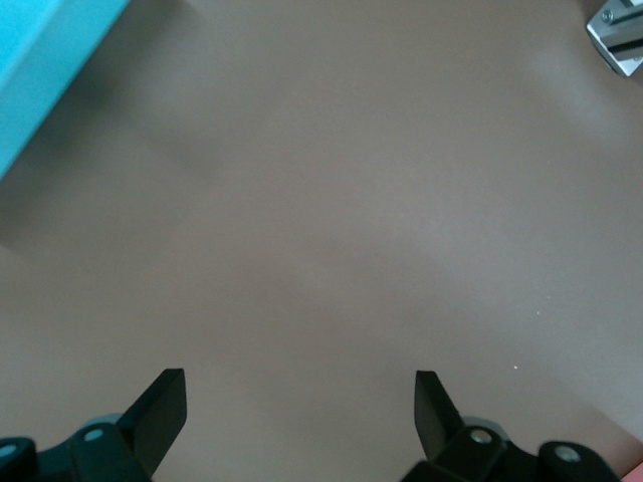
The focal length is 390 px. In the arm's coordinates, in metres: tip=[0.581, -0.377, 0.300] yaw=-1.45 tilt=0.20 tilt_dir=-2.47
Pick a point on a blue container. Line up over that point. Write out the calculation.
Blue container: at (50, 37)
Spot straight below the gripper: (288, 233)
Offset right in the picture ≈ -0.184 m
Offset up in the picture ≈ 0.189 m
Picture right, in the arm's axes = (cos(yaw), sin(yaw)) = (cos(-1.45), sin(-1.45)) = (0.121, -0.993)
Picture up, in the arm's axes = (-sin(yaw), cos(yaw)) = (0.993, 0.121)
Move = offset right × picture right + offset up × picture up = -0.184 × (0.121, -0.993) + 0.189 × (0.993, 0.121) = (0.165, 0.206) m
Goal = tip + move = (0.581, -0.377) + (0.165, 0.206) = (0.746, -0.171) m
Distance to move = √(0.165² + 0.206²) = 0.264 m
Lined up before the move (within 0.02 m)? 0.264 ≥ 0.02, so no
